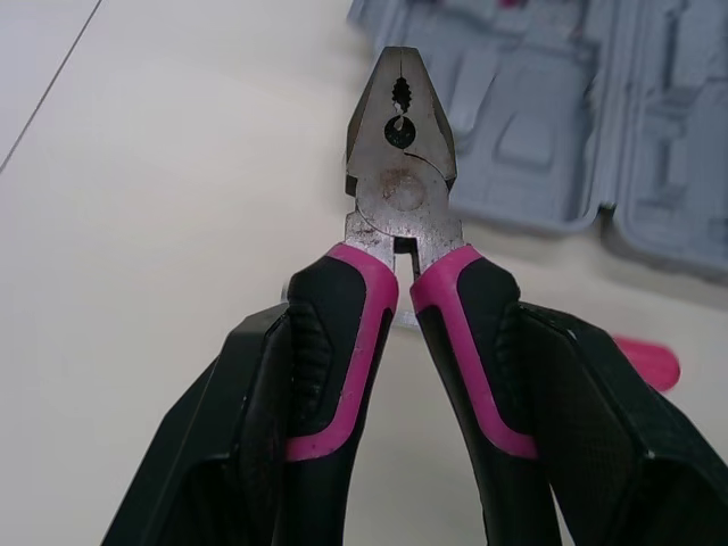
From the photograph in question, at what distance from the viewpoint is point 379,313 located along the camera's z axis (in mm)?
82

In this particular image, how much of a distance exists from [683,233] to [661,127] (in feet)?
0.18

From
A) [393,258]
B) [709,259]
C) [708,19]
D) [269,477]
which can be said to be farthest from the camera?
[708,19]

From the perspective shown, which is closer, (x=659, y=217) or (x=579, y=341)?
(x=579, y=341)

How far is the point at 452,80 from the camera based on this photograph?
23.4 centimetres

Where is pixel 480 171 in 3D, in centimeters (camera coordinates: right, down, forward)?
(5.7, -5.1, 22.1)

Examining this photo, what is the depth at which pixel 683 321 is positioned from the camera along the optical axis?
0.666 ft

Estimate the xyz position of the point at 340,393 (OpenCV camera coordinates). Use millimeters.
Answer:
(-4, 20, 75)

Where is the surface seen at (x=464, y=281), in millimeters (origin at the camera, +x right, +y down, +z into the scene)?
(18, 2, 84)

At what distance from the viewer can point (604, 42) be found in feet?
0.75

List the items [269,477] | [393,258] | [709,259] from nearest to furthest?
[269,477] < [393,258] < [709,259]

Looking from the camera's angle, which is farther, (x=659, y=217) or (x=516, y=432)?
(x=659, y=217)

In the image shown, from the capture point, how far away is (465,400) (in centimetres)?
7.7

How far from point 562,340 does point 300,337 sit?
43 millimetres

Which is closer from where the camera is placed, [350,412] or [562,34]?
[350,412]

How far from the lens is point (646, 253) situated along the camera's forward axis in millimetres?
198

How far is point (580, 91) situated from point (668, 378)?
147 millimetres

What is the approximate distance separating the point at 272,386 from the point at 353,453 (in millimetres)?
20

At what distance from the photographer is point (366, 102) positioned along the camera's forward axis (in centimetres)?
10.4

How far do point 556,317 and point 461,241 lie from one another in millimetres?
26

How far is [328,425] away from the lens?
0.07 meters

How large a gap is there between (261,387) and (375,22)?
227 millimetres

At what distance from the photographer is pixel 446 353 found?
0.08 metres
